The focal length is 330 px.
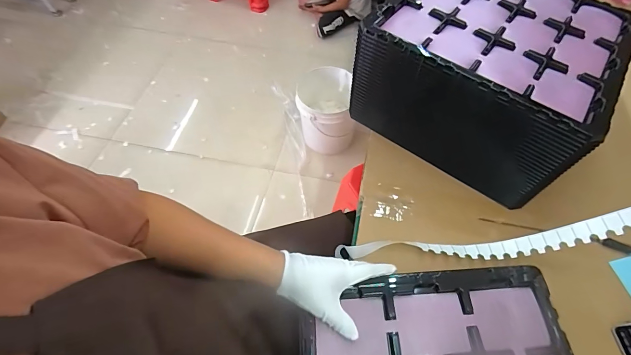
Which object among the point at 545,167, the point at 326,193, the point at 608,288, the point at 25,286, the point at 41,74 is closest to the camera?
the point at 25,286

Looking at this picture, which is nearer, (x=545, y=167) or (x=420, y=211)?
(x=545, y=167)

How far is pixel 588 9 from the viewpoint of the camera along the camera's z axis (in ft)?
1.728

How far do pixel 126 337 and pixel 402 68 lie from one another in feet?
1.589

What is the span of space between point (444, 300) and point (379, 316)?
93mm

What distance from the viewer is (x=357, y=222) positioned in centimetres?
57.0

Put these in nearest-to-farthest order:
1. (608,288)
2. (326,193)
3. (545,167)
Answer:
(545,167) < (608,288) < (326,193)

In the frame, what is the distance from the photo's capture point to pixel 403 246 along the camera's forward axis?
0.526 m

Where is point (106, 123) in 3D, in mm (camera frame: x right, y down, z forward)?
(-956, -251, 1575)

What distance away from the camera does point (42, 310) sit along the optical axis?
0.731 ft

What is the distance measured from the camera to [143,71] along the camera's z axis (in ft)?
5.708

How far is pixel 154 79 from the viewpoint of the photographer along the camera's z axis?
5.566ft

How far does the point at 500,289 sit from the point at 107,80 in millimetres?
1980

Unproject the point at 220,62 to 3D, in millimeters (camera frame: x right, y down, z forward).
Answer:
(-500, -616, 1763)

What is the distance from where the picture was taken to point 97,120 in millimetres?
1580

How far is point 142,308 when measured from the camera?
0.891ft

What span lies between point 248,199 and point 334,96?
1.973 feet

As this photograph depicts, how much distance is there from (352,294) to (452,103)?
0.323 m

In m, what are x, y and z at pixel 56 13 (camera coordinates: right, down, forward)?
(-1.383, -0.887, 1.830)

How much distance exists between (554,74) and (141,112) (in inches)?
66.47

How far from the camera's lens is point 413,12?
0.531 m

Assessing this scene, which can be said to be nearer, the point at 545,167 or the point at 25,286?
the point at 25,286

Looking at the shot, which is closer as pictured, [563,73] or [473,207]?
[563,73]
